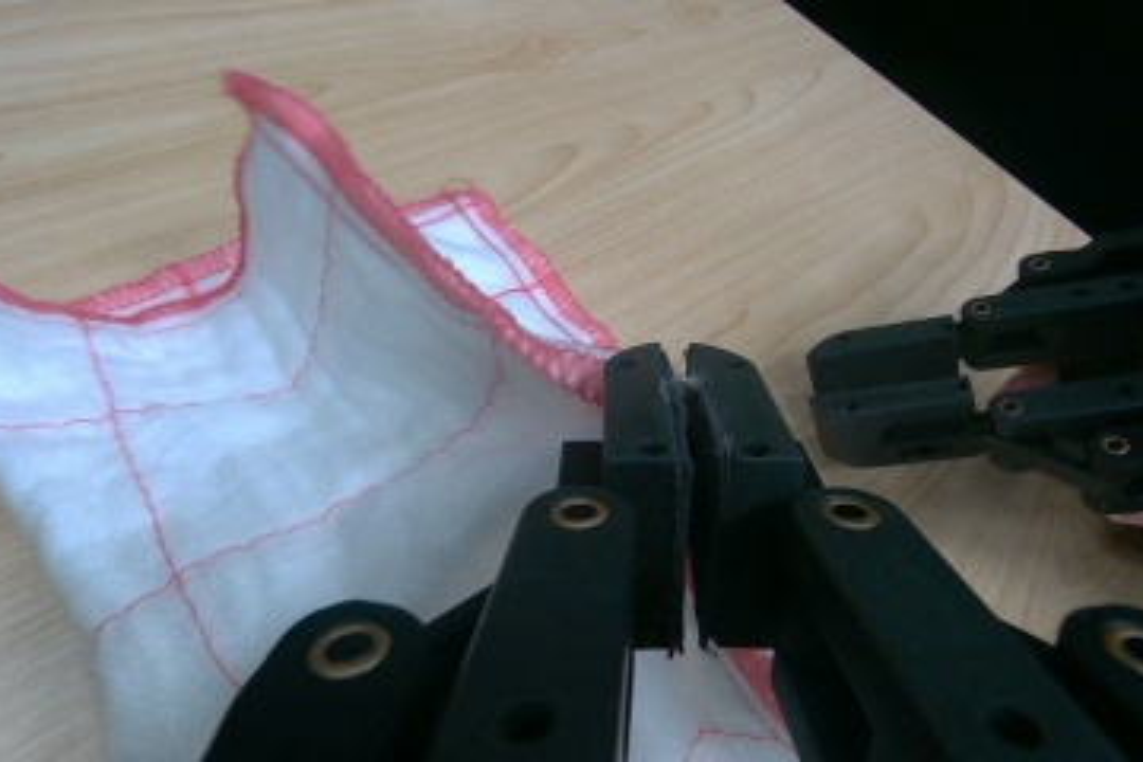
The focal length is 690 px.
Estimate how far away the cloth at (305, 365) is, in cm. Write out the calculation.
Physical size: about 14.8 cm
Edge pixels: (38, 545), (509, 228)
Size in pixels = sqrt((509 - 38)^2 + (545 - 228)^2) = 568 px
Depth = focal length * physical size / size in pixels = 690 * 14.8 / 568 = 18.0 cm
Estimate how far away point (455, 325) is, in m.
0.164
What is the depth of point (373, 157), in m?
0.232
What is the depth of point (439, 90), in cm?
26.4
